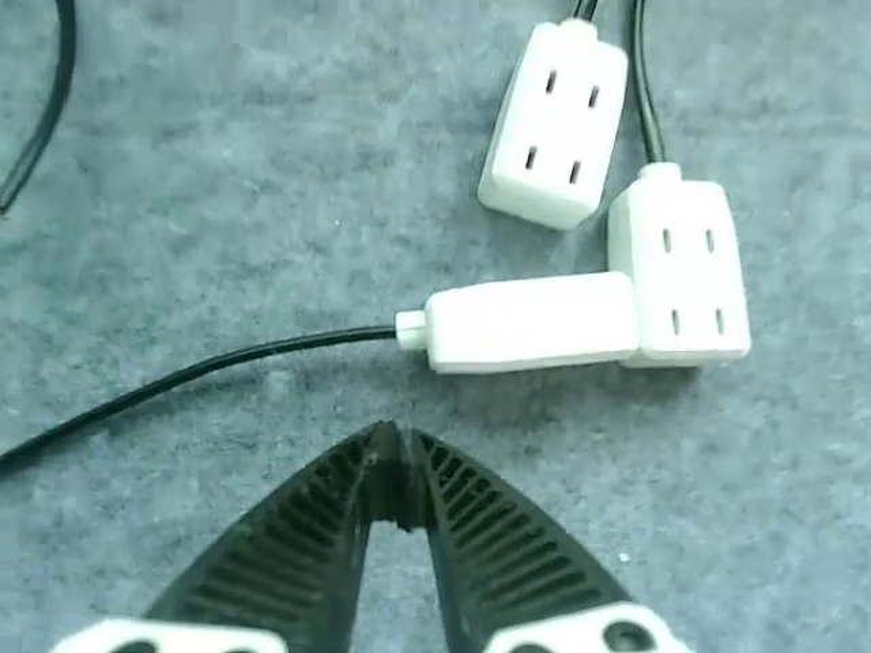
Kindly provide the distance between the outlet block seen at (679,272) and the long white plug seen at (530,323). No need to be exact. Write numbers in words. -> four centimetres
Please estimate the real-world length of the long white plug, taking its longest visible dimension. No need to be exact. Write numbers in words. -> six centimetres
Find the true width of the long white plug. No need to be exact. Write numbers in words. -> two centimetres
Depth of the long white plug from the viewer? No need to be exact. Write numbers in words. -> fourteen centimetres
What is the distance between the camera and the outlet block? No need to be exact. Write numbers in words. -> fifteen centimetres
